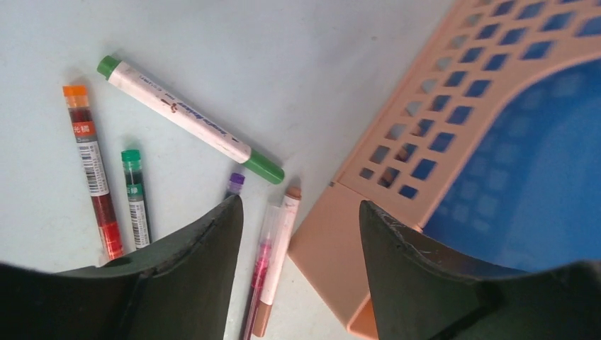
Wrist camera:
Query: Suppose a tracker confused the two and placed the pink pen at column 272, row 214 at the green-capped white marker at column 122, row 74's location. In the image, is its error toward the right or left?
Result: left
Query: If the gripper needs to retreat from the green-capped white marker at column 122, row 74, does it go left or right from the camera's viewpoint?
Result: right
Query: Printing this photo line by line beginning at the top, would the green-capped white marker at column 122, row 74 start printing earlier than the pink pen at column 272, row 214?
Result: yes
